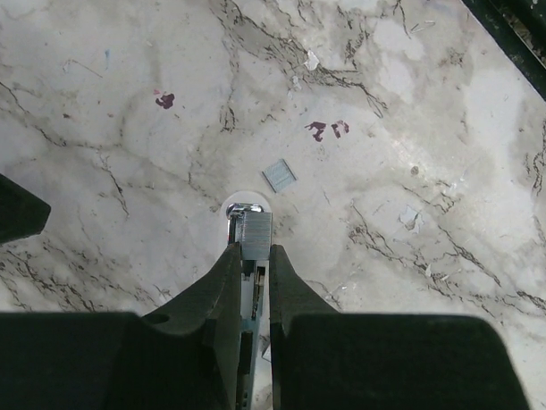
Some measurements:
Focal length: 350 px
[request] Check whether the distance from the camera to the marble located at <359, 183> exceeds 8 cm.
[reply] yes
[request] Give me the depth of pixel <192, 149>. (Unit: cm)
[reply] 18.3 cm
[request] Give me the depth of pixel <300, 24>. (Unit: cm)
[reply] 17.4 cm
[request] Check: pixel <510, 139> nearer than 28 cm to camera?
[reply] yes
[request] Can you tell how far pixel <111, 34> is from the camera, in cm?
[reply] 17.7 cm
